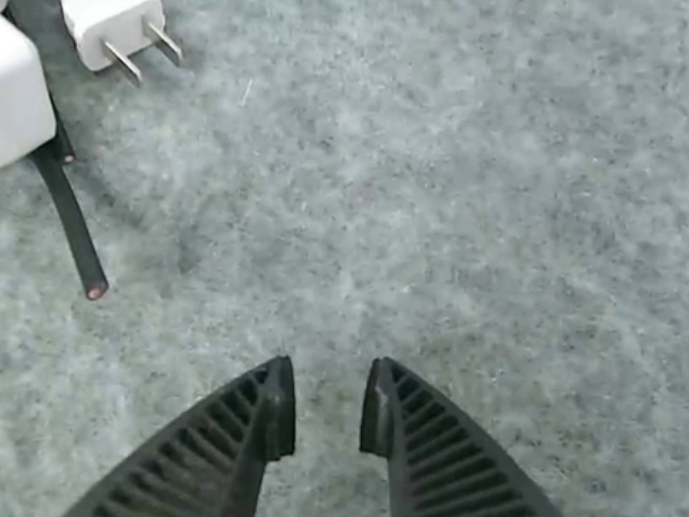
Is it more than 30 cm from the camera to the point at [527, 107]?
Nope
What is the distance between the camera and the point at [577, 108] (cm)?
19.2 cm
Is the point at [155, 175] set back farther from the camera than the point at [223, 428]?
Yep
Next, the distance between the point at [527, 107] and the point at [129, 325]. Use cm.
12.7 cm
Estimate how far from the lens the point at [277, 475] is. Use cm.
15.5 cm
